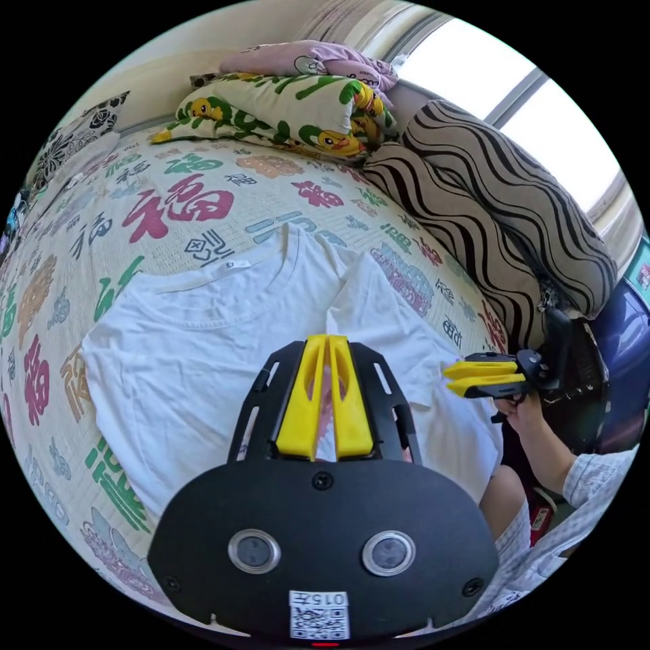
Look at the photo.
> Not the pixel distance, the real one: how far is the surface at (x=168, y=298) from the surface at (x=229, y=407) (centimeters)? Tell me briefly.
The Euclidean distance from the surface at (x=168, y=298) to the surface at (x=229, y=407) measures 13.8 cm.
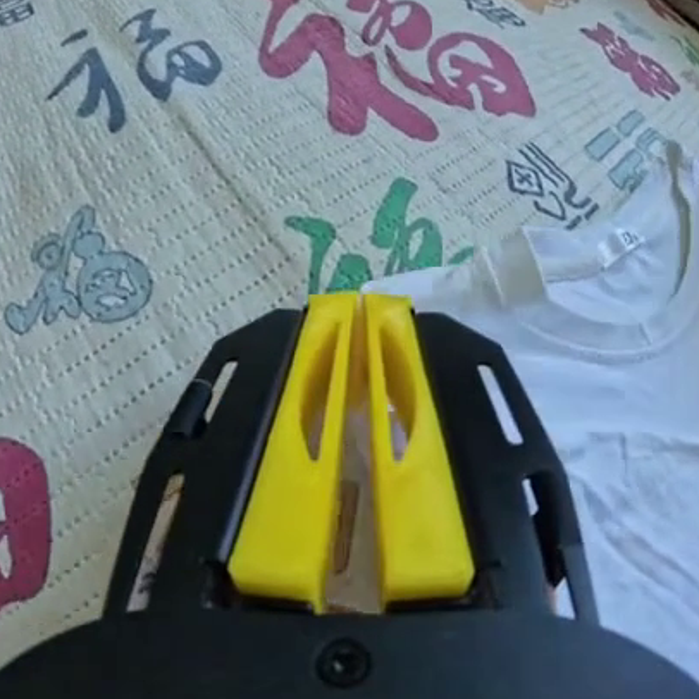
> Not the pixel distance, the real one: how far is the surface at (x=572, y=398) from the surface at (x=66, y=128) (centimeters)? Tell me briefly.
The Euclidean distance from the surface at (x=572, y=398) to the surface at (x=66, y=128) measures 30.4 cm.
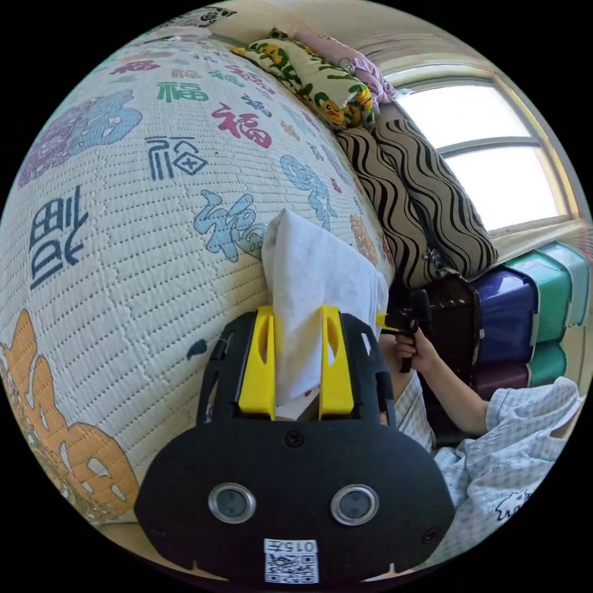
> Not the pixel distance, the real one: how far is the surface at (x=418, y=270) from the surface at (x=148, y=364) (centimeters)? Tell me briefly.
The Euclidean distance from the surface at (x=418, y=270) to the surface at (x=148, y=364) measures 102.4 cm.
